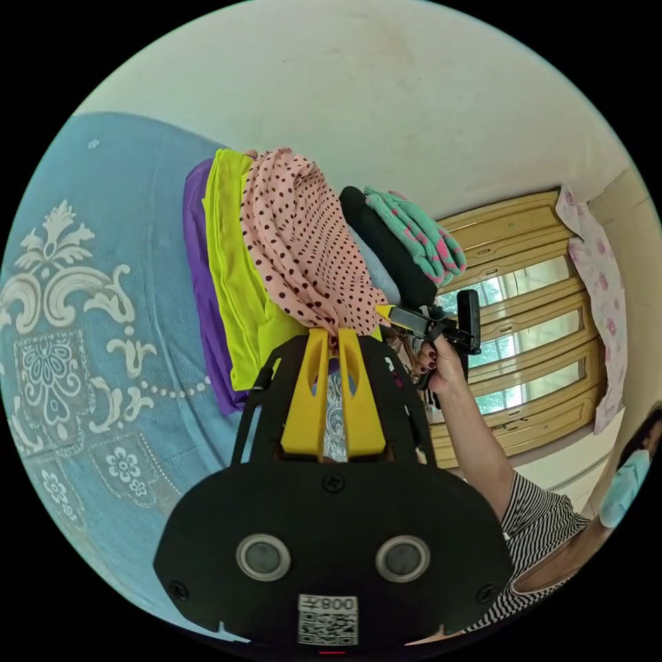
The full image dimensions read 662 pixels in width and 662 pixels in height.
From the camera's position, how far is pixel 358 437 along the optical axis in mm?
65

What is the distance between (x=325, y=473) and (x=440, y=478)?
36mm

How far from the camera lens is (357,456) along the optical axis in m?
0.06

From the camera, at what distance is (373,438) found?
65mm

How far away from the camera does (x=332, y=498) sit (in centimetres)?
4.3

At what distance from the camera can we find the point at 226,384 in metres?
0.28

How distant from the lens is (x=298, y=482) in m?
0.05

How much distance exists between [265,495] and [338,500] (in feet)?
0.07

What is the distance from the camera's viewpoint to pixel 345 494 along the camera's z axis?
0.144 ft

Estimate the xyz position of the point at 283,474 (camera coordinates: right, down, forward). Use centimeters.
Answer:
(-1.5, 4.1, 4.8)

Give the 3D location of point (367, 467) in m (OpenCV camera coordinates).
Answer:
(0.010, 0.040, 0.051)

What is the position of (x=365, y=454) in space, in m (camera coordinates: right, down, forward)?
(0.012, 0.042, 0.062)

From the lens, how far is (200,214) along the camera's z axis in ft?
0.84

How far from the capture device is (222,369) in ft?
0.91

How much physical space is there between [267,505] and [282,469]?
0.040ft

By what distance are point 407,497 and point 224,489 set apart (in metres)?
0.06

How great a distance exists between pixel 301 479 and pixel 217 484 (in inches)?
1.08
